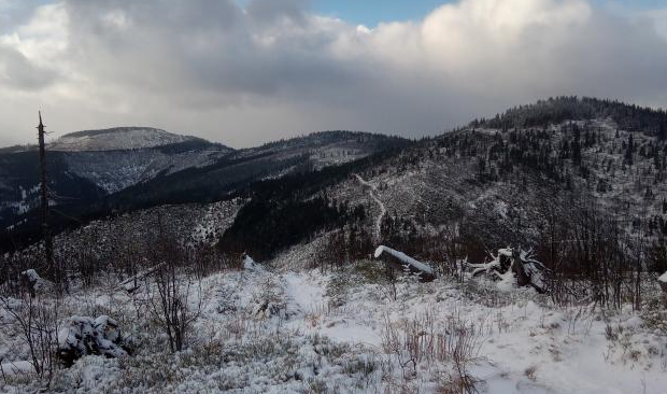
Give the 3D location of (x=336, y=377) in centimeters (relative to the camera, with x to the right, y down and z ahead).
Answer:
(4, 305, 691)

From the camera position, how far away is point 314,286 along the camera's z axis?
25.2 m

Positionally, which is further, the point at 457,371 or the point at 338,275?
the point at 338,275

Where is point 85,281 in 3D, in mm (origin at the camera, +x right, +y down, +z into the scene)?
(-18747, 6430, 30915)

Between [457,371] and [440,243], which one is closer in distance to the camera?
[457,371]

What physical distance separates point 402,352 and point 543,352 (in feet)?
8.45

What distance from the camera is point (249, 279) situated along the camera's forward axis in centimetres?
2604

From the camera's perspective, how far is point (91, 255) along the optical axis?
185 feet

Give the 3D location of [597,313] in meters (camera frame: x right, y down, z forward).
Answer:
(5.80, 2.58, 9.12)

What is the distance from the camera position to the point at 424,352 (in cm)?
773

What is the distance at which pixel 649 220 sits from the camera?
8035cm

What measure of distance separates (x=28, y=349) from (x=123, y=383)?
13.7 ft

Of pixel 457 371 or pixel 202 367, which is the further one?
pixel 202 367

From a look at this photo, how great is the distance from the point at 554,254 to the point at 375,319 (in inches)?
257

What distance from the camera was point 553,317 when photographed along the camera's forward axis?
8929mm

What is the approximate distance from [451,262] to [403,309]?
952 centimetres

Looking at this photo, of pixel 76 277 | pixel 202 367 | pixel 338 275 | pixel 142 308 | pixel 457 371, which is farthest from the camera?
pixel 76 277

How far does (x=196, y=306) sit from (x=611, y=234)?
1588 centimetres

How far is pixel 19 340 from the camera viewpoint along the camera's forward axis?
33.5 feet

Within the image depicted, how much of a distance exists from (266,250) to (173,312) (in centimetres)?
6523

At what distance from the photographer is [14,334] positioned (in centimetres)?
1046

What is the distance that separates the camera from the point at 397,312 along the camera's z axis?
14583 millimetres

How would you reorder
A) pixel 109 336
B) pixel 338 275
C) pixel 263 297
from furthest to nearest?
pixel 338 275 → pixel 263 297 → pixel 109 336
